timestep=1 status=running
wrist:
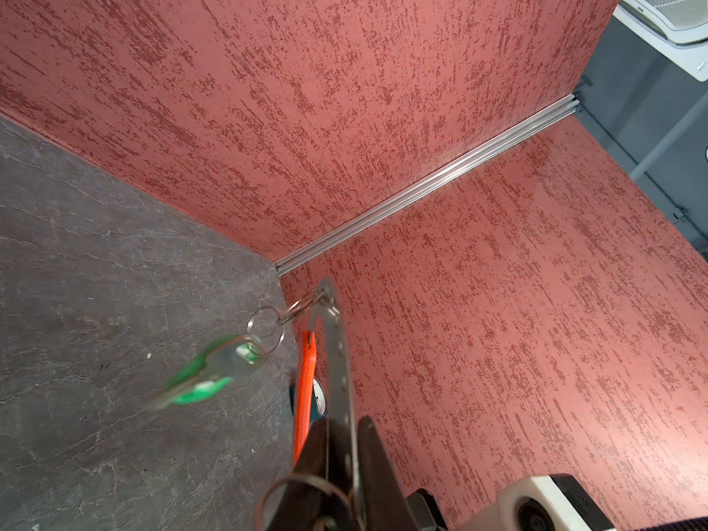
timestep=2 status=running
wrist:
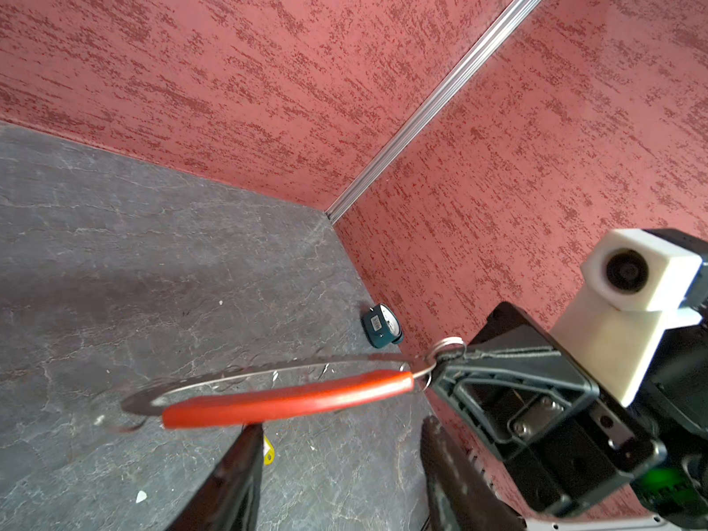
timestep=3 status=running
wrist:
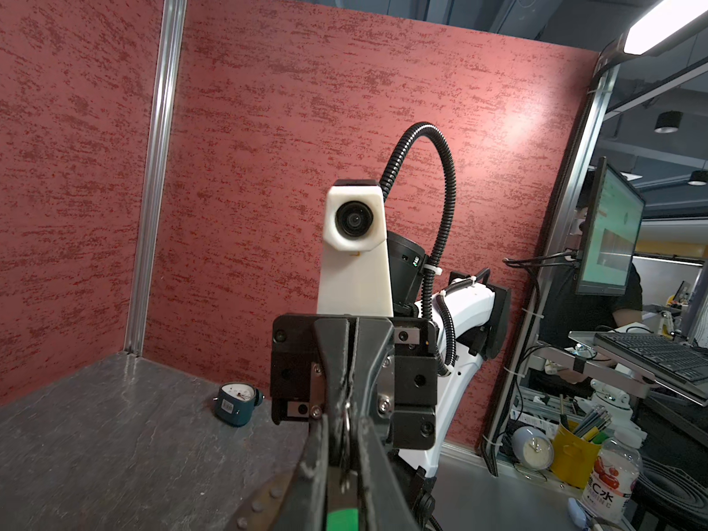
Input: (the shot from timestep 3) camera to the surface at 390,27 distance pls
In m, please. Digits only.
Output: 0.71
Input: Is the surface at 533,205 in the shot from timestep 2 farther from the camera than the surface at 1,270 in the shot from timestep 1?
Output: Yes
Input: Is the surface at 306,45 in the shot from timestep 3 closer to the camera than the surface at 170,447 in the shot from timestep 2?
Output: No
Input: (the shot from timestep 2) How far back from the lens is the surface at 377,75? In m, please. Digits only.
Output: 0.66
